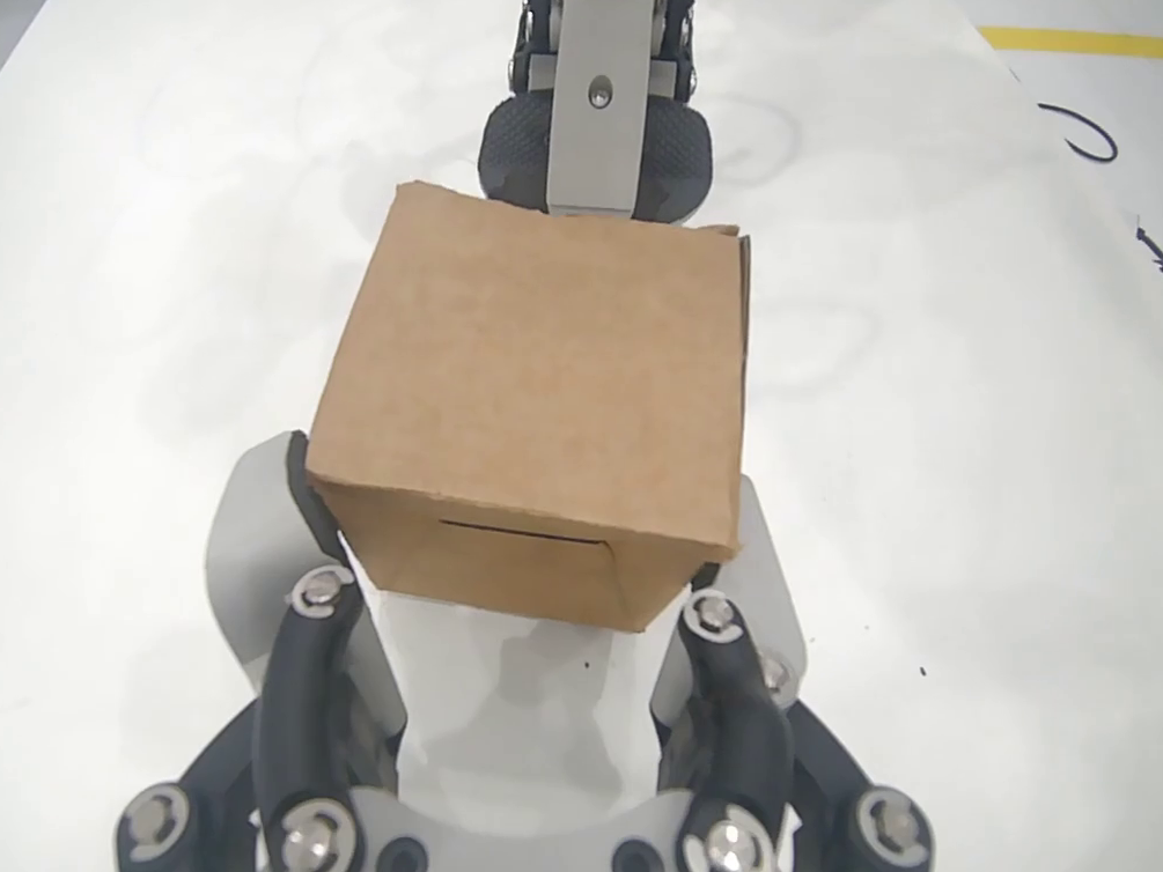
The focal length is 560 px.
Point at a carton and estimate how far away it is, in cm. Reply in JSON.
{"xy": [535, 401], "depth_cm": 9.8}
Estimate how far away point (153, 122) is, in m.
0.273
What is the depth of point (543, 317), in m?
0.109
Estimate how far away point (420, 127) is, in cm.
26.3
